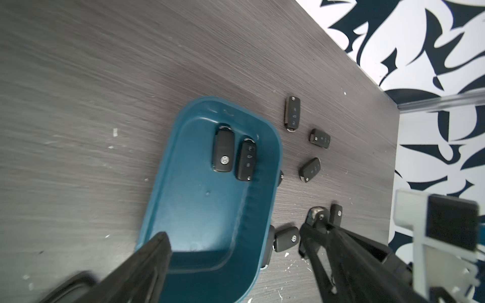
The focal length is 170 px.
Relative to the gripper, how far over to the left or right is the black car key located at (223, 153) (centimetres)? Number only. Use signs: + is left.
3.6

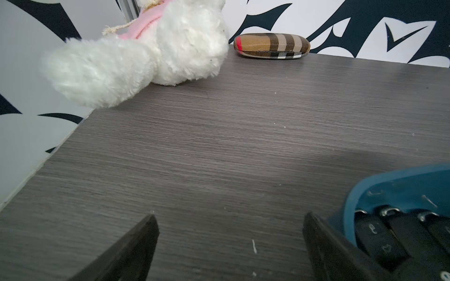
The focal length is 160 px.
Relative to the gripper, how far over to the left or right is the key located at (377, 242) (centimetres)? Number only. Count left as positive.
-11.9

